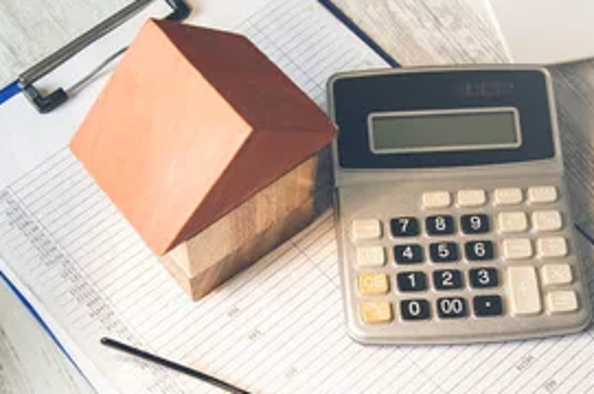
**Question:** Work out how far the wooden house model is from the camera's viewpoint.
**Answer:** 455 millimeters

**Question:** How wide is the wooden house model from the gripper's point of view?
**Answer:** 87 millimeters

**Question:** The metal clipboard clip is how far from the camera?
**Answer:** 579 millimeters

**Question:** Width of the calculator please.
**Answer:** 126 millimeters

